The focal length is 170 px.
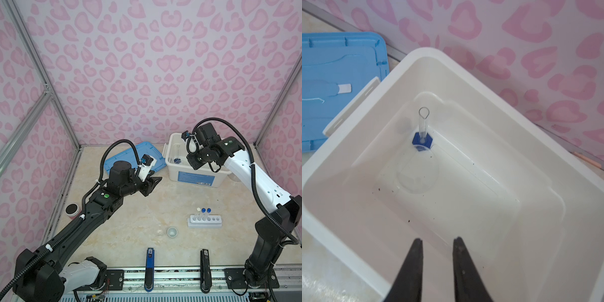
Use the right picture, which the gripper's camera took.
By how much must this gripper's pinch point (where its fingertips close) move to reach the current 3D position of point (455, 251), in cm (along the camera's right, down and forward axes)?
(1.1, -0.5, -1.1)

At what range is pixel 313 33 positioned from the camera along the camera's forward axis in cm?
35.9

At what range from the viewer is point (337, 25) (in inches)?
15.33

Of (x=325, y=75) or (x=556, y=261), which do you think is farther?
(x=325, y=75)

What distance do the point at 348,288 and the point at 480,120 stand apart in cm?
35.6

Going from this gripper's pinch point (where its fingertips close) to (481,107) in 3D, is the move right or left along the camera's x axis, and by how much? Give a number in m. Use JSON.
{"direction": "right", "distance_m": 0.048}

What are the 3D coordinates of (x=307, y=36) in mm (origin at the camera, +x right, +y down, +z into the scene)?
(-321, -237, 343)

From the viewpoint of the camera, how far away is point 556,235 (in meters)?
0.267

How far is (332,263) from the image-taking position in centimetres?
28.5

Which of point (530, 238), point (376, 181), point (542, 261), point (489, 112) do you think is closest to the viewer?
point (489, 112)

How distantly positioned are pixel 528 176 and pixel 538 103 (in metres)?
0.177

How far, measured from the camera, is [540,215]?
315mm

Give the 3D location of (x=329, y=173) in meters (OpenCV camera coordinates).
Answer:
(-0.141, 0.024, 0.179)

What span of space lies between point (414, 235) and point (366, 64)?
0.359m

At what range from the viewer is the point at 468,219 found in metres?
0.347

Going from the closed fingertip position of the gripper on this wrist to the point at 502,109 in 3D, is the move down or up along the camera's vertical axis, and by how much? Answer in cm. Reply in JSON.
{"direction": "up", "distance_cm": 9.8}

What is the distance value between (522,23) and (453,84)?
0.482ft

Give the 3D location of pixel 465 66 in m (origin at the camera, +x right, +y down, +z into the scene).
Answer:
(0.026, -0.175, 0.380)

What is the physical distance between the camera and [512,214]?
371mm

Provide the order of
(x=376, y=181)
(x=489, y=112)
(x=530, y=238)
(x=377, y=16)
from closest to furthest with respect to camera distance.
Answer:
1. (x=489, y=112)
2. (x=530, y=238)
3. (x=376, y=181)
4. (x=377, y=16)

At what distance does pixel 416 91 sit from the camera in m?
0.254

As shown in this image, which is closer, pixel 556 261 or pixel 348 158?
pixel 348 158

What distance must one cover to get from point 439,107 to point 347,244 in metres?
0.221

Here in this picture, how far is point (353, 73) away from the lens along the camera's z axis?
355 millimetres

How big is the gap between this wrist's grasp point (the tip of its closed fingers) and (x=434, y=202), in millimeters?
252

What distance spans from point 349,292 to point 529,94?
501 millimetres
